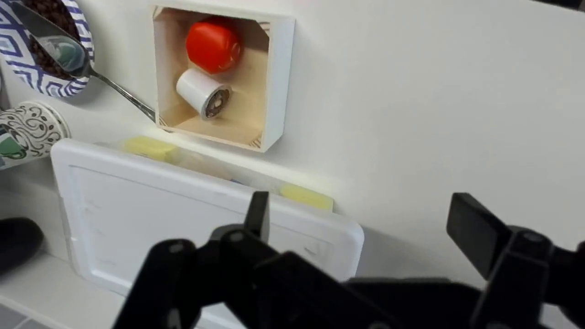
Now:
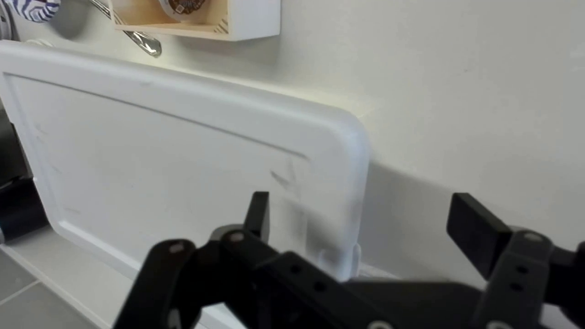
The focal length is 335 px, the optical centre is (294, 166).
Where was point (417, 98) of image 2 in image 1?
[374, 185]
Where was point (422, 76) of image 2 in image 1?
[377, 173]
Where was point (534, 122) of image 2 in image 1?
[438, 204]
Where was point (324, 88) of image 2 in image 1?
[312, 171]
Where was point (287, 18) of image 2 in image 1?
[289, 125]
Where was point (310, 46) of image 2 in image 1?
[304, 145]
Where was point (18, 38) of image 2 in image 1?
[8, 93]
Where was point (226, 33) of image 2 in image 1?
[259, 147]
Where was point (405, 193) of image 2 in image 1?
[364, 240]
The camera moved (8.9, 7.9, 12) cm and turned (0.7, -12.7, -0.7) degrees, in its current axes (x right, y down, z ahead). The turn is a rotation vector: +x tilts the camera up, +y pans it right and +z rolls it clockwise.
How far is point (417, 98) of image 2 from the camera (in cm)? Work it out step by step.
In image 1: (374, 185)
Lens distortion: small
With the camera's turn undone = (374, 185) rotated by (-0.7, 12.7, 0.7) degrees = (458, 192)
Shift in y = 192 - 98 = 94 px
Pixels from centre = 192 - 166 = 26 px
Depth = (focal length · move down - pixels from centre · move ahead) / shift = (335 · 7.9 - 26 · 12) / 94 = (2646.5 - 312) / 94 = 2334.5 / 94 = 24.8 cm
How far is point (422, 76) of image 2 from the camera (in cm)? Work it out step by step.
In image 1: (377, 173)
Lens distortion: small
With the camera's turn undone = (377, 173) rotated by (-0.7, 12.7, 0.7) degrees = (462, 179)
Shift in y = 179 - 76 = 103 px
Pixels from centre = 179 - 166 = 13 px
Depth = (focal length · move down - pixels from centre · move ahead) / shift = (335 · 7.9 - 13 · 12) / 103 = (2646.5 - 156) / 103 = 2490.5 / 103 = 24.2 cm
